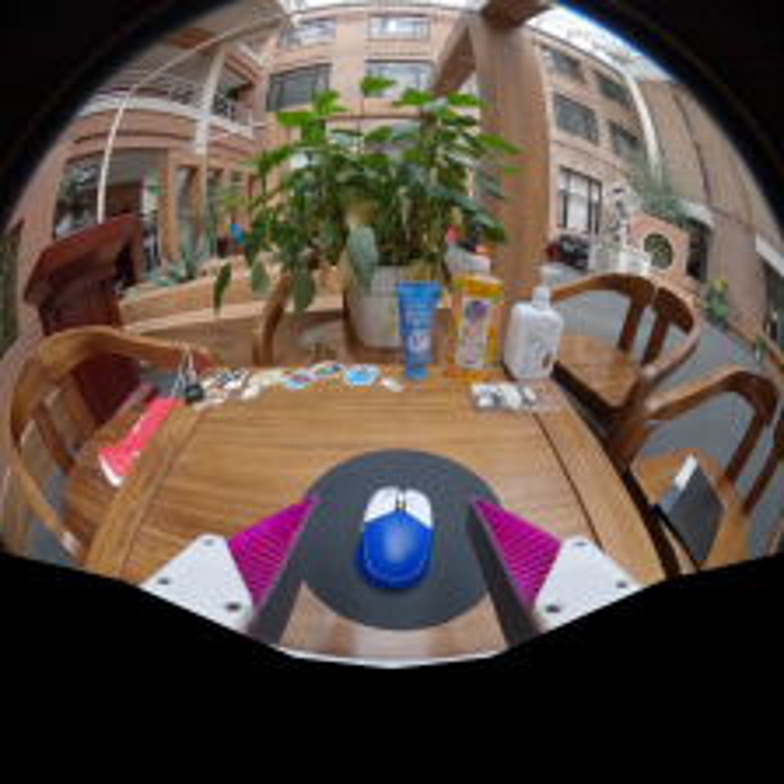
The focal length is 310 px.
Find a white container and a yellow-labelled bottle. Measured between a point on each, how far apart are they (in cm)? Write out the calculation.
White container: at (533, 337), depth ~ 46.1 cm
Yellow-labelled bottle: at (470, 323), depth ~ 44.9 cm
Offset in the image plane ~ 11.3 cm
Depth offset = 46.1 - 44.9 = 1.2 cm
Total distance = sqrt(offset in the image plane**2 + depth offset**2) = sqrt(11.3**2 + 1.2**2) = 11.4 cm
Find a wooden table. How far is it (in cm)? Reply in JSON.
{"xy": [316, 449], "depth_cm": 36.8}
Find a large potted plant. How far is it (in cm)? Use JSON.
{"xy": [351, 194], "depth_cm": 67.8}
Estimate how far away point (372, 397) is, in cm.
46.7
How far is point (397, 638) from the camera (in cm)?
18.2
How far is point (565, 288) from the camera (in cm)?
111.6
